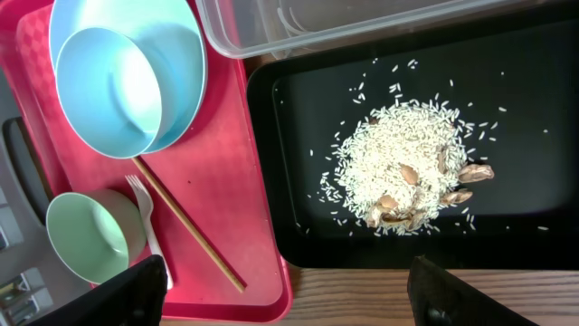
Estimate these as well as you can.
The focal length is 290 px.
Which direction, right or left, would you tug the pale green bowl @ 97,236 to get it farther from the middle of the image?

Left

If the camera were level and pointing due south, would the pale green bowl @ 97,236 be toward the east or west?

East

